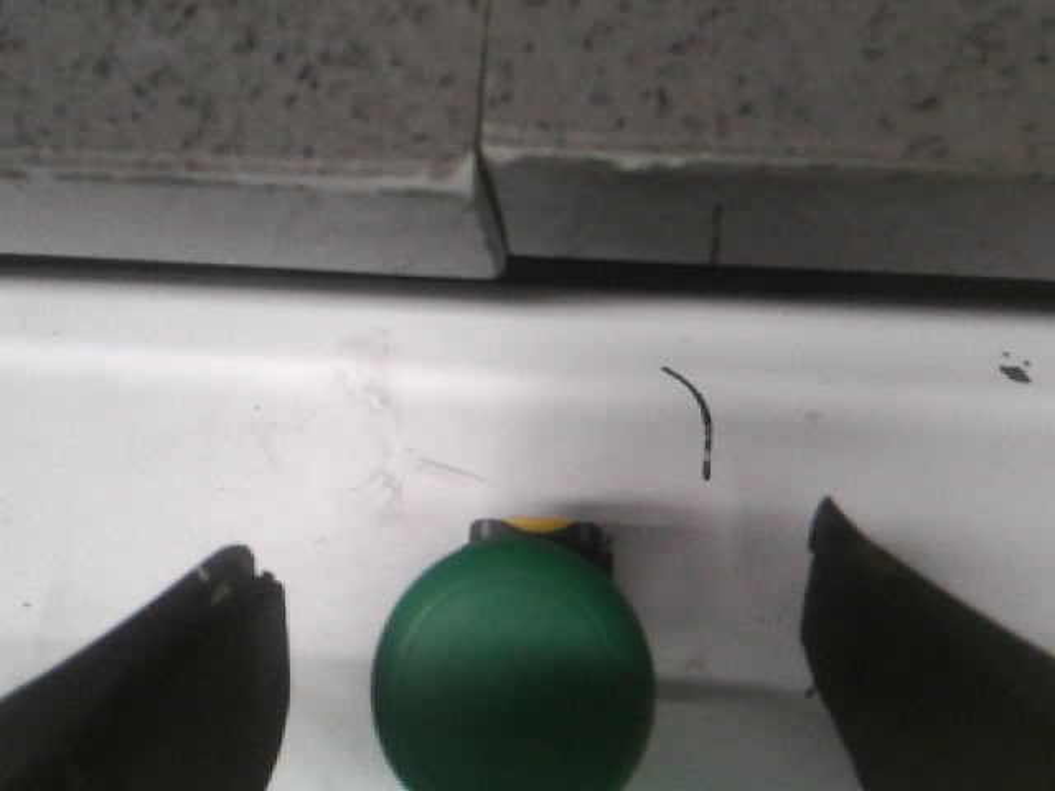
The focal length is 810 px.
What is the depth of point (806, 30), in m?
0.10
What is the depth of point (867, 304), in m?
0.19
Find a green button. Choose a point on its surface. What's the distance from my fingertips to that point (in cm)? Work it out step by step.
Where the fingertips would meet: at (543, 599), depth: about 11.7 cm
Green button: at (515, 684), depth: about 10.7 cm
Forward = object depth - fingertip depth = 10.7 - 11.7 = -1.0 cm
Right of the fingertips: about -0.4 cm
Down from the fingertips: about 0.9 cm
Straight-line distance = sqrt(forward^2 + right^2 + down^2) = sqrt((-1.0)^2 + (-0.4)^2 + 0.9^2) = 1.4 cm
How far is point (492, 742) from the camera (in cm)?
10.6
